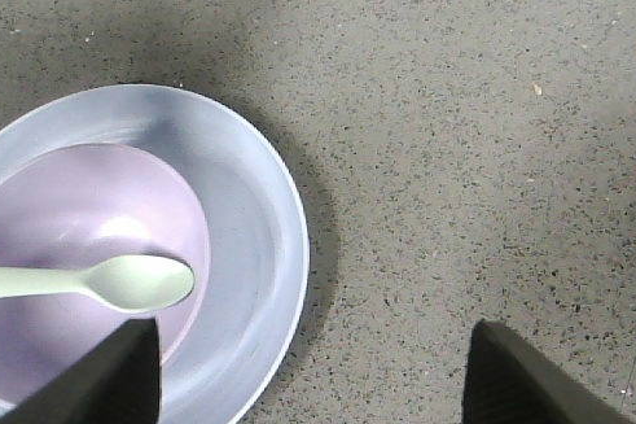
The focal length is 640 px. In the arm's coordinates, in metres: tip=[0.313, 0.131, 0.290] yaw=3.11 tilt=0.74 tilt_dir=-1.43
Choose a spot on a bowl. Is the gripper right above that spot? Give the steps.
Bowl: at (79, 206)
Spot straight below the gripper: (373, 421)
Error right in the image ≈ -0.159 m
Error up in the image ≈ 0.111 m
Image right, in the arm's axes = (cos(yaw), sin(yaw)) = (cos(3.11), sin(3.11)) = (-1.000, 0.032)
Image up, in the arm's axes = (-sin(yaw), cos(yaw)) = (-0.032, -1.000)
Move = error right · image right + error up · image up = -0.159 · (-1.000, 0.032) + 0.111 · (-0.032, -1.000) = (0.155, -0.116) m
Goal = tip + move = (0.313, 0.131) + (0.155, -0.116) = (0.468, 0.015) m
Length of the move = √(0.155² + (-0.116)²) = 0.194 m
Lined up (within 0.02 m)? 0.194 ≥ 0.02, so no
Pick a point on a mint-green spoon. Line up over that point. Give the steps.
Mint-green spoon: at (134, 284)
Spot straight below the gripper: (373, 421)
Error right in the image ≈ -0.123 m
Error up in the image ≈ 0.067 m
Image right, in the arm's axes = (cos(yaw), sin(yaw)) = (cos(3.11), sin(3.11)) = (-1.000, 0.032)
Image up, in the arm's axes = (-sin(yaw), cos(yaw)) = (-0.032, -1.000)
Move = error right · image right + error up · image up = -0.123 · (-1.000, 0.032) + 0.067 · (-0.032, -1.000) = (0.121, -0.071) m
Goal = tip + move = (0.313, 0.131) + (0.121, -0.071) = (0.434, 0.060) m
Length of the move = √(0.121² + (-0.071)²) = 0.140 m
Lined up to begin with (within 0.02 m)? 0.140 ≥ 0.02, so no
